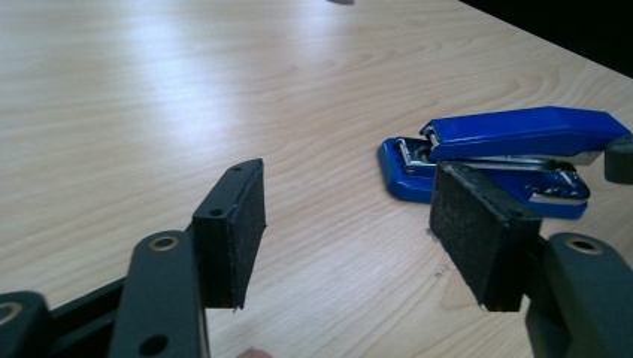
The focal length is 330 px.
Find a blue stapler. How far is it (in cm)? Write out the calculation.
Pixel: (526, 145)
Edges: (382, 144), (585, 165)
Size in the image = √((585 - 382)² + (165 - 144)²) = 204 px
Physical size ≈ 12.0 cm
Distance from the camera = focal length · physical size / size in the image = 330 · 12.0 / 204 = 19.4 cm
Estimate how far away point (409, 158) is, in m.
0.189
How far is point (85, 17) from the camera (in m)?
0.298
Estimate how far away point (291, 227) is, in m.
0.168
